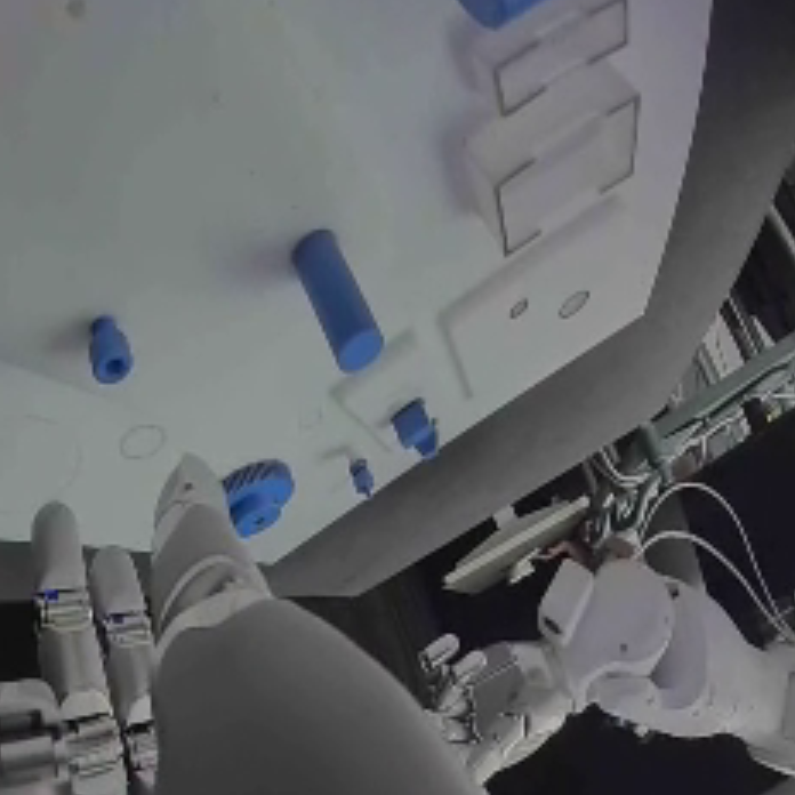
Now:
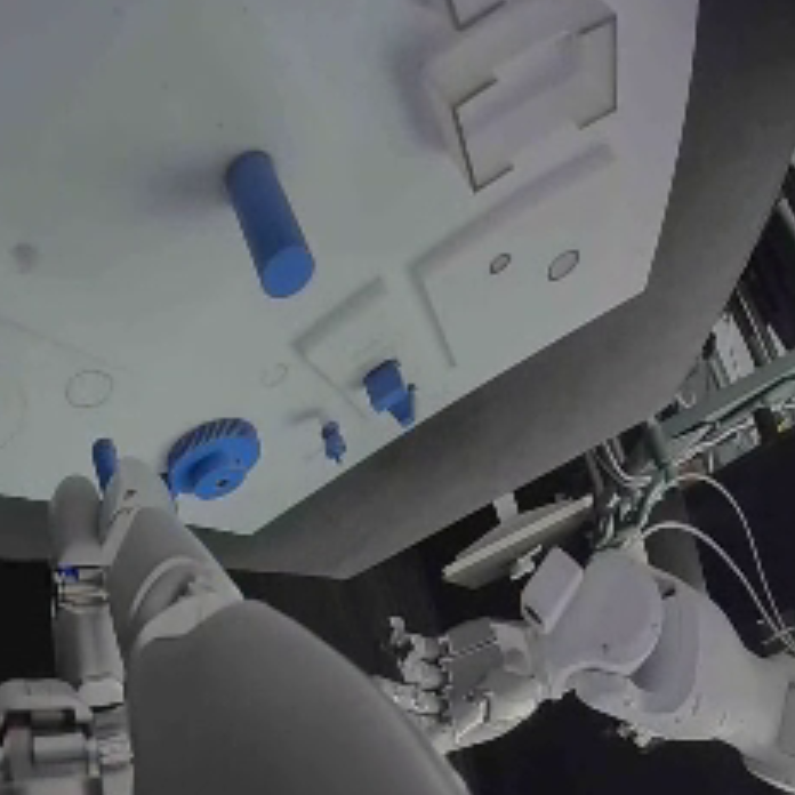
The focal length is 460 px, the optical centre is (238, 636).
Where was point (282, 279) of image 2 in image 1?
[356, 358]
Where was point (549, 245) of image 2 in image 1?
[563, 288]
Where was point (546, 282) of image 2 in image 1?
[558, 320]
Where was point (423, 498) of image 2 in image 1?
[433, 517]
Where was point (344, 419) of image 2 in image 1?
[371, 455]
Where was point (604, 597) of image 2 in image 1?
[617, 603]
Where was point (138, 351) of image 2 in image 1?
[191, 406]
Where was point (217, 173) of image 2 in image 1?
[286, 250]
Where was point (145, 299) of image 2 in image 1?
[203, 360]
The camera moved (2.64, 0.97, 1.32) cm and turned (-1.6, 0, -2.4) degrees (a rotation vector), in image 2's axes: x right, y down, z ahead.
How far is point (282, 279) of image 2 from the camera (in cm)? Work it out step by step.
In image 1: (356, 358)
Lens distortion: too large to triangulate
Depth ≈ 11.4 cm
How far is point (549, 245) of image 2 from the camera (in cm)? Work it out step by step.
In image 1: (563, 288)
Lens distortion: too large to triangulate
Depth ≈ 17.5 cm
